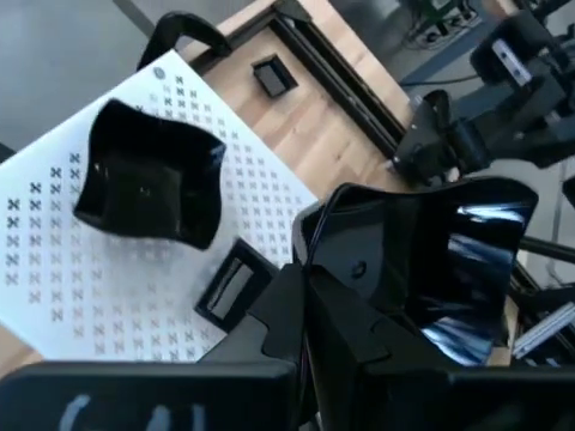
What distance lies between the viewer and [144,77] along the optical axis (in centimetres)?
29.8

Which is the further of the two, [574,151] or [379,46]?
[379,46]

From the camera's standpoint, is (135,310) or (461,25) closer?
(135,310)

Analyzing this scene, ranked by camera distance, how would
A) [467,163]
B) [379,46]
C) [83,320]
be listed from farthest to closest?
1. [379,46]
2. [467,163]
3. [83,320]

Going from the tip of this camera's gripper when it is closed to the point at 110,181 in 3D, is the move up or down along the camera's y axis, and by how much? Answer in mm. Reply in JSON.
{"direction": "up", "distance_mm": 41}

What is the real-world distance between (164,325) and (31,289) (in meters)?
0.080

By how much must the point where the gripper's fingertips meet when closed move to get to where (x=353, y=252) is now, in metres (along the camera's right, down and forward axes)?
(0.016, -0.008, 0.022)

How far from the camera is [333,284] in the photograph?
0.092 metres

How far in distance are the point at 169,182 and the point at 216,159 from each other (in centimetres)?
3.7

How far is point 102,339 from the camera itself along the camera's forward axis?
22.8cm

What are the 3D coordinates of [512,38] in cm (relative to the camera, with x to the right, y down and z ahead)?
(20.0, -15.8, 35.2)

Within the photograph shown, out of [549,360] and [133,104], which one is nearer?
[133,104]

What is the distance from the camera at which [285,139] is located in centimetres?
56.8

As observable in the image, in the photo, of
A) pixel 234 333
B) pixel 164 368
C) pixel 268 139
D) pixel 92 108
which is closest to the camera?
pixel 164 368

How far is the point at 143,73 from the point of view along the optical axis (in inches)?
11.75

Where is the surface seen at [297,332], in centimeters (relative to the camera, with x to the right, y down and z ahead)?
(0.2, 2.0, 6.8)

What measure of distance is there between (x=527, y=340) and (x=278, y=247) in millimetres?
672

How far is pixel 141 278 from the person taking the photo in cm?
25.1

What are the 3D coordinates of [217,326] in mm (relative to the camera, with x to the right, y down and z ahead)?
(-49, 76, 265)

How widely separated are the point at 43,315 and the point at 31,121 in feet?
3.821

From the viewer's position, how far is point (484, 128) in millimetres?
606

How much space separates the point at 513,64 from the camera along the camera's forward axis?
1.173 feet

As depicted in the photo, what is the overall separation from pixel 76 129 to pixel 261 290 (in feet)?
0.555

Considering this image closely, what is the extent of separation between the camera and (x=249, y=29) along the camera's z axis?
1.876 ft

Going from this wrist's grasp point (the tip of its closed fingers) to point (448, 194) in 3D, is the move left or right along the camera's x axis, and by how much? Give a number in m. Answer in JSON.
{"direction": "right", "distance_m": 0.049}

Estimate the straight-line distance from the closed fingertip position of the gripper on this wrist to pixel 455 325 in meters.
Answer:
0.065

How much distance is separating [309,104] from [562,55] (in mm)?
344
